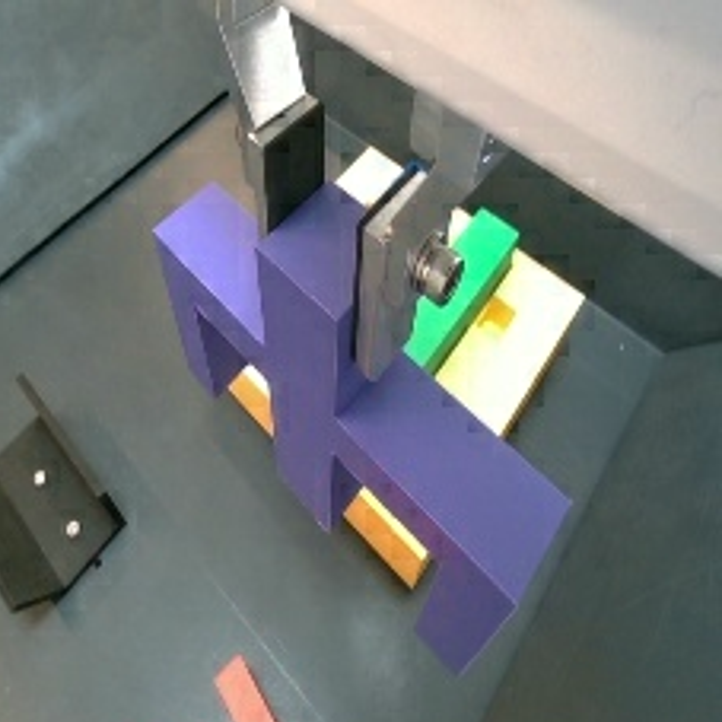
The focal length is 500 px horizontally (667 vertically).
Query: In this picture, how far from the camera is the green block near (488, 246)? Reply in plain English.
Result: That's 40.2 centimeters.
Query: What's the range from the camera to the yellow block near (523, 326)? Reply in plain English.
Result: 40.3 centimeters from the camera.
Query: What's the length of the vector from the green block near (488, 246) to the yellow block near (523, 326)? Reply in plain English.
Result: Somewhere around 5.6 centimeters.
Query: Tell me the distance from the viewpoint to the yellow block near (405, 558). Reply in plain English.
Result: It's 34.8 centimeters away.
